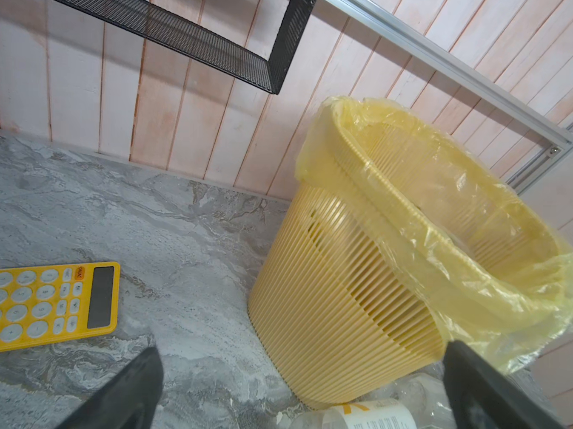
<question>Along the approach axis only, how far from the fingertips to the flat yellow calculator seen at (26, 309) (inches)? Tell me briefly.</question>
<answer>Something like 6.0 in.</answer>
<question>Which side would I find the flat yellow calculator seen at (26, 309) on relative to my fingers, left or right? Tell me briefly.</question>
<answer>That's left.</answer>
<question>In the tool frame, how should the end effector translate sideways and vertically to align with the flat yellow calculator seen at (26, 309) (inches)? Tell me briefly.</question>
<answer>Move the gripper 11.3 in left and 5.7 in down.</answer>
